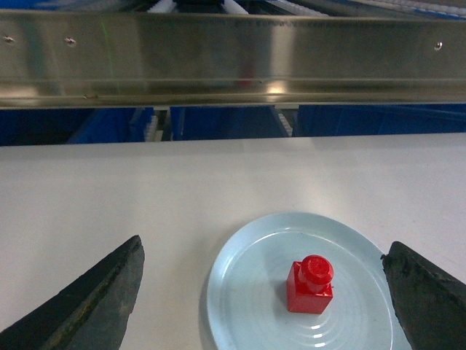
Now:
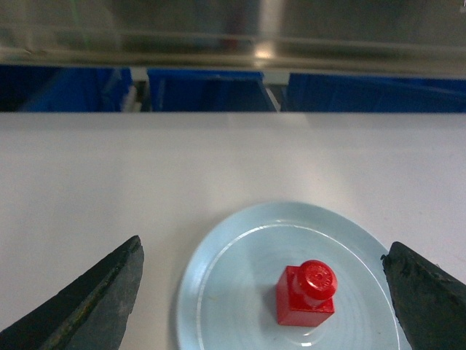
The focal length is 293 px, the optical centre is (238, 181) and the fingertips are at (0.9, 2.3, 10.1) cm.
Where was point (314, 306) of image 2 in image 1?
[316, 292]
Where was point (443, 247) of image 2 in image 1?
[433, 250]
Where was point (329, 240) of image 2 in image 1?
[331, 245]
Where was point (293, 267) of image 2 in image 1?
[299, 262]
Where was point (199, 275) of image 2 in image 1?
[222, 272]
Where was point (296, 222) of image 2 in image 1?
[303, 230]
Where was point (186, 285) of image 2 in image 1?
[212, 280]
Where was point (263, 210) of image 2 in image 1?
[274, 219]
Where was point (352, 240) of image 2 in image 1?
[352, 245]
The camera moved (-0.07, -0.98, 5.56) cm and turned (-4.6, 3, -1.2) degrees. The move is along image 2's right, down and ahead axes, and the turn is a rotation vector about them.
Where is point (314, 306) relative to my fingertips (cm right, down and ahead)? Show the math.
In image 1: (316, 292)
Lens distortion: small
Without the rotation = (316, 292) rotated by (4.6, -3, 1.2) degrees = (296, 266)
Shift in y = 266 - 306 = -40 px
Pixels from centre = 266 - 181 = 85 px
Depth = (focal length * move down - pixels from centre * move ahead) / shift = (293 * (-0.98) - 85 * 5.56) / (-40) = (-287.14 - 472.6) / (-40) = -759.74 / (-40) = 19.0 cm
Right of the camera = (x - centre x) * depth / focal length = (314 - 238) * 19.0 / 293 = 4.9 cm
Down from the camera = (y - centre y) * depth / focal length = (306 - 181) * 19.0 / 293 = 8.1 cm
From the fingertips = (right, down, depth) - fingertips = (4.9, 8.1, 19.0) - (0.9, 2.3, 10.1) = (4.0, 5.8, 8.9) cm
Would the fingertips close on that exact spot? no
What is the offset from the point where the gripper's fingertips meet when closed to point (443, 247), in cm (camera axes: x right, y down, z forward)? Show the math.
In image 1: (433, 250)
Lens distortion: small
Without the rotation = (433, 250) rotated by (4.6, -3, 1.2) degrees = (408, 227)
Shift in x = 408 - 443 = -35 px
Pixels from centre = 408 - 238 = 170 px
Depth = (focal length * move right - pixels from centre * move ahead) / shift = (293 * (-0.07) - 170 * 5.56) / (-35) = (-20.51 - 945.2) / (-35) = -965.71 / (-35) = 27.6 cm
Right of the camera ≈ 19.5 cm
Down from the camera ≈ 6.3 cm
From the fingertips = (right, down, depth) - fingertips = (19.5, 6.3, 27.6) - (0.9, 2.3, 10.1) = (18.6, 4.0, 17.5) cm
Would the fingertips close on that exact spot? no
